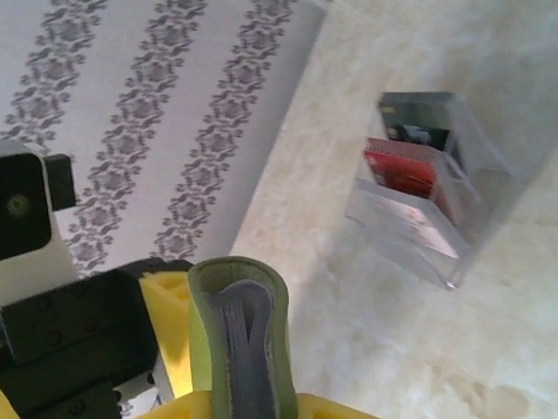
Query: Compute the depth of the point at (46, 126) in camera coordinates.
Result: ~27.3 inches.
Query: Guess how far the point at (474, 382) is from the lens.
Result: ~12.4 inches.
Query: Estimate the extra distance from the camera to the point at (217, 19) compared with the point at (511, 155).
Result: ~16.3 inches.
